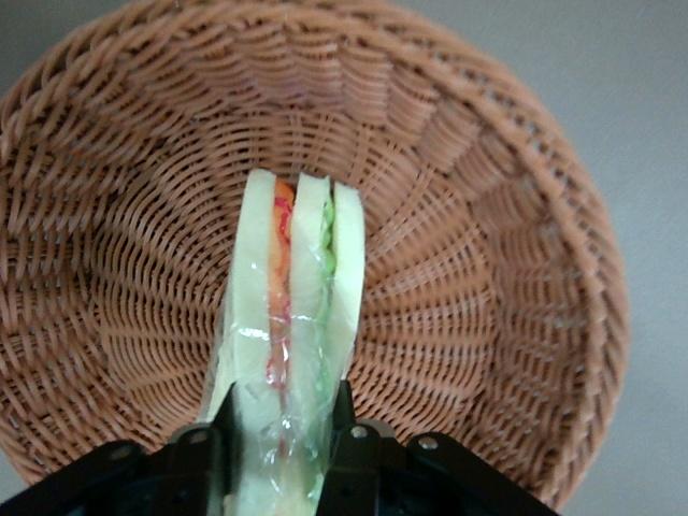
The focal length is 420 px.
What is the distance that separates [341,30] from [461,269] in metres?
0.119

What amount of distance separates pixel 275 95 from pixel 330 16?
2.08 inches

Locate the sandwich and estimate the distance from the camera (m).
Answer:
[291,312], 0.154 m

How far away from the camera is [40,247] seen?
20.0 cm

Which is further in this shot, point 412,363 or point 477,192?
point 412,363

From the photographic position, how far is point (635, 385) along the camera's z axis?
0.753 ft

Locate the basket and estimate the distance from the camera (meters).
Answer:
(484, 301), 0.210 meters

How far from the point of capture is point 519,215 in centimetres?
17.3

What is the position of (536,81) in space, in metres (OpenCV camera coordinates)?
(0.089, -0.086, 0.194)

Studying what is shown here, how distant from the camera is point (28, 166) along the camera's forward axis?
17.6 cm

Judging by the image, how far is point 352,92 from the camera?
6.86 inches

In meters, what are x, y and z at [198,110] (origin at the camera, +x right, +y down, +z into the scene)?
(-0.069, -0.071, 0.192)

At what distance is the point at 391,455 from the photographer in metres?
0.113

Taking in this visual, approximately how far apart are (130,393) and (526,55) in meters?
0.275

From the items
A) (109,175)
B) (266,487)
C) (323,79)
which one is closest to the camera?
(266,487)

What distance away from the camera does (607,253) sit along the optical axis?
6.12 inches

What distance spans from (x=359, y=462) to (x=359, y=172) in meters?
0.133

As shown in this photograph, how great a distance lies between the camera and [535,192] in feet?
0.512

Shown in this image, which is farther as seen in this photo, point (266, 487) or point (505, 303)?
point (505, 303)
